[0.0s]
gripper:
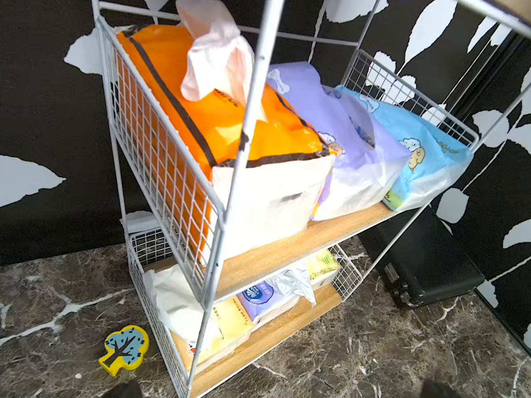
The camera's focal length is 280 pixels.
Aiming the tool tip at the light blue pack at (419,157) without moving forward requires 129mm to the right and 33mm up.
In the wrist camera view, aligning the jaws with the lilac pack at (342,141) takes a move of 44mm to the right and 54mm up.
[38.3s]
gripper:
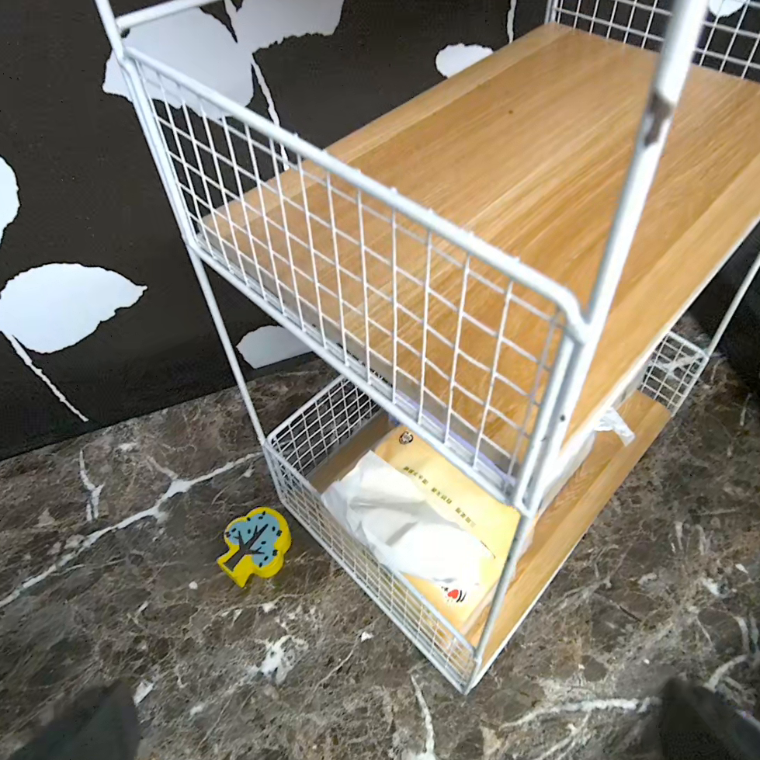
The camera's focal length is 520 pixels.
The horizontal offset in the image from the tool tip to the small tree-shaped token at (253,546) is 115mm to the left.
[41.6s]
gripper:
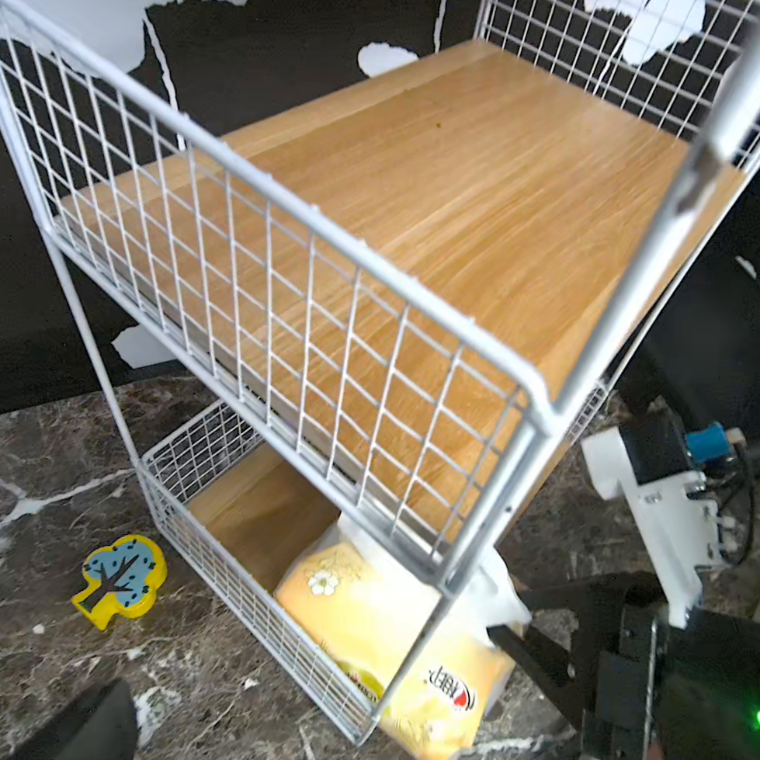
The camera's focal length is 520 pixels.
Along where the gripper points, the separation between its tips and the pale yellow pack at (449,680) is 127mm.
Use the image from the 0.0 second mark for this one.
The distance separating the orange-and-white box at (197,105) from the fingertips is 138mm.
